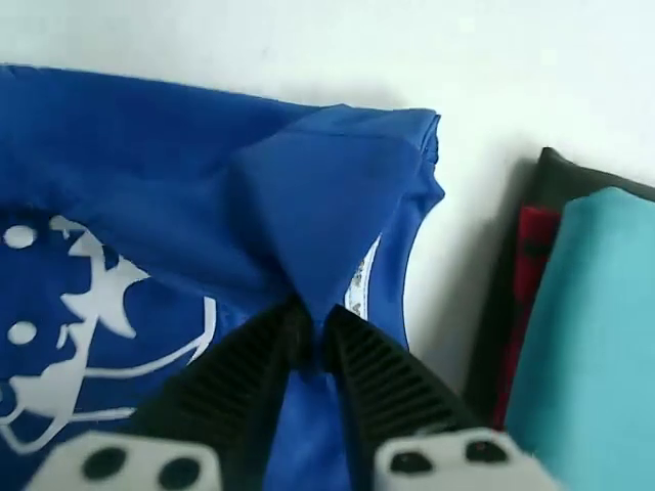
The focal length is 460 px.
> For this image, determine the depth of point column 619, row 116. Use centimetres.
20.4
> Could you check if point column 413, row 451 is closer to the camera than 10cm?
Yes.
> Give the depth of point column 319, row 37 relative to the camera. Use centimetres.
19.8
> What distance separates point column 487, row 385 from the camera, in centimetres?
19.5
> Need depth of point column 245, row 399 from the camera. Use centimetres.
9.2
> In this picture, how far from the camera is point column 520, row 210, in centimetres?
20.4
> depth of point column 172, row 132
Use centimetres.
18.9
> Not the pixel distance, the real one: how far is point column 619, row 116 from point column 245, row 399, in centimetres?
20.2
